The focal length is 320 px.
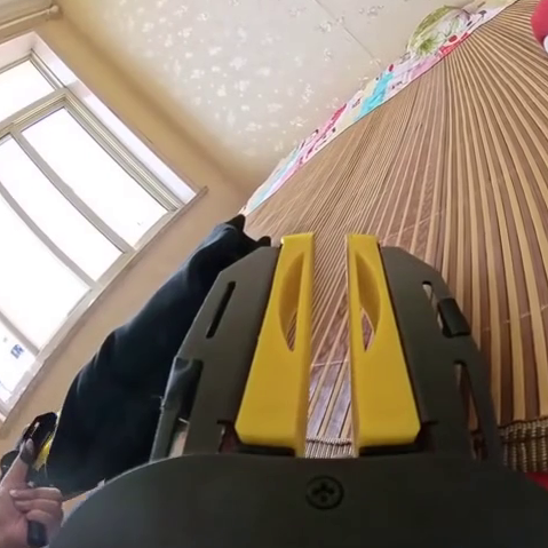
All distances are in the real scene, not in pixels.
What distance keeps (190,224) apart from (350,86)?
4.166ft

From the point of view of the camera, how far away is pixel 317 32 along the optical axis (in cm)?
130.6

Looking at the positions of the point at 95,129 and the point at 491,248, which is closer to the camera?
the point at 491,248

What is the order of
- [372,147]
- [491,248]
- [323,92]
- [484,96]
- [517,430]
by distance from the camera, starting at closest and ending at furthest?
[517,430] → [491,248] → [484,96] → [372,147] → [323,92]

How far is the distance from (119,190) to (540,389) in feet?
7.883

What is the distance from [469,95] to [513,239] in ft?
0.933

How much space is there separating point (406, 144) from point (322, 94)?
56.87 inches

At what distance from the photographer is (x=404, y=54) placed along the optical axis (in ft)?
3.806

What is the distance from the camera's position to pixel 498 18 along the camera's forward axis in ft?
1.408

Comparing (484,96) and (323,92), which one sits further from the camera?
(323,92)

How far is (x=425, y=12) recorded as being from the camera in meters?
1.005

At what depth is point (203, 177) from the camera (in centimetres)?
217.3

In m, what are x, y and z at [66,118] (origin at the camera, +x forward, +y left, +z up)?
(1.969, 1.601, 1.105)

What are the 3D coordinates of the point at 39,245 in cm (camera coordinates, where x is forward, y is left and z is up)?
(162.9, 139.8, 13.6)

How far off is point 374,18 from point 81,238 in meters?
2.028

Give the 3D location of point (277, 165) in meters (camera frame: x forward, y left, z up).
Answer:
(1.999, -0.012, 0.703)

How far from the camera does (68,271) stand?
1688 millimetres

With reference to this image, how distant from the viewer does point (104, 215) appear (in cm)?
195.9

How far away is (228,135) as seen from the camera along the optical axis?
2.028 metres

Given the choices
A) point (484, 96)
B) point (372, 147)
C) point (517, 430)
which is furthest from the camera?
point (372, 147)

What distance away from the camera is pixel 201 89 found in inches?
73.15

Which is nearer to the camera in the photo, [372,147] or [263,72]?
[372,147]

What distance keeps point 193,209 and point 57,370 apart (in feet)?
4.116
